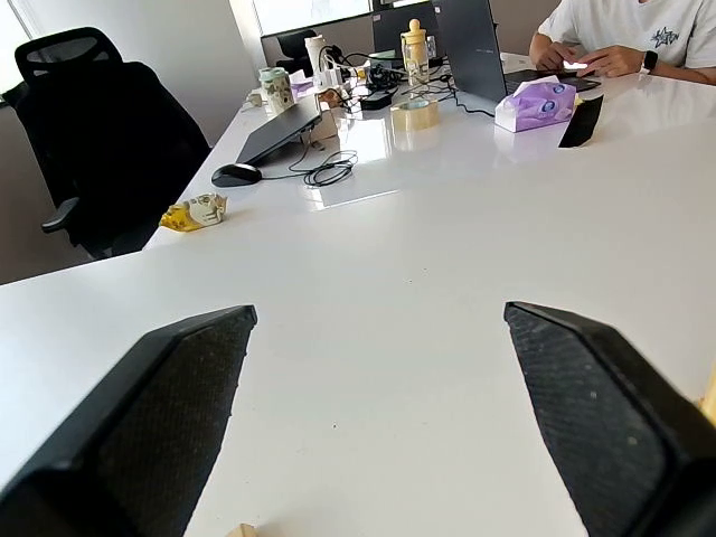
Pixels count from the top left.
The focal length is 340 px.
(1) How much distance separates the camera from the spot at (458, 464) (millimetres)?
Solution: roughly 228 millimetres
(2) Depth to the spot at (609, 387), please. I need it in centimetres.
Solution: roughly 5.8 centimetres
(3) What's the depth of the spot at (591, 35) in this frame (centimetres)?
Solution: roughly 93.2 centimetres
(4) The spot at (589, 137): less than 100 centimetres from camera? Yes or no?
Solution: yes
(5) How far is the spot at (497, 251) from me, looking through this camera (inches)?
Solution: roughly 15.9 inches
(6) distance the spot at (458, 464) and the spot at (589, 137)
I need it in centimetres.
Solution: roughly 62.2 centimetres
